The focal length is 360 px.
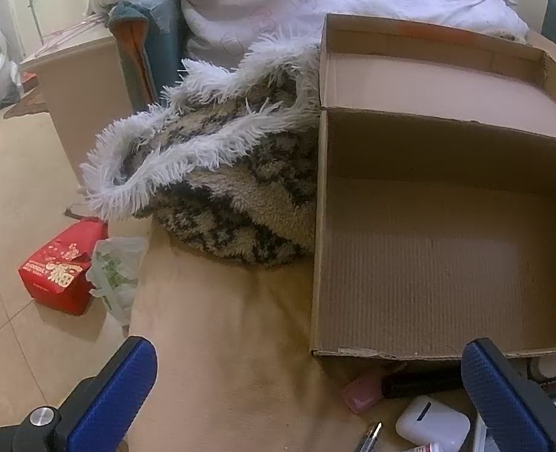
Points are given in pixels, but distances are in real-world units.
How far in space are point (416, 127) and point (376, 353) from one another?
180mm

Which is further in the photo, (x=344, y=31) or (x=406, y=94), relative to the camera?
(x=344, y=31)

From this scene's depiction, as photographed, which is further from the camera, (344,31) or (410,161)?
(344,31)

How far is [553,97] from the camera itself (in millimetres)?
324

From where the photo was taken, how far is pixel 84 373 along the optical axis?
0.729 meters

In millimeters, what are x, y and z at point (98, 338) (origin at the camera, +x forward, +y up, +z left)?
(793, -274, 450)

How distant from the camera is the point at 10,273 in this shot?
0.952m

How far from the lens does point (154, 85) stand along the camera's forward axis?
508 millimetres

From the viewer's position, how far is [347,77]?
325 millimetres

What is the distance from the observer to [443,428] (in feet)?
0.715

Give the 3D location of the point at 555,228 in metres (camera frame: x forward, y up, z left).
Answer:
(0.319, -0.002, -0.308)

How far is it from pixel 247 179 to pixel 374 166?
12.1 cm

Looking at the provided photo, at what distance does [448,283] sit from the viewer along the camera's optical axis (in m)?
0.311

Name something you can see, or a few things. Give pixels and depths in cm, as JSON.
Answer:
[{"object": "tan bed", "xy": [225, 421], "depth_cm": 25.1}]

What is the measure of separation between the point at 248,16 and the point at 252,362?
0.503 metres

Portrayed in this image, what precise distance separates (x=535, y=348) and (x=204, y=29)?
0.629 metres

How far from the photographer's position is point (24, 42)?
6.932 feet

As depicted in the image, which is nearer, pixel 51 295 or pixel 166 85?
pixel 166 85
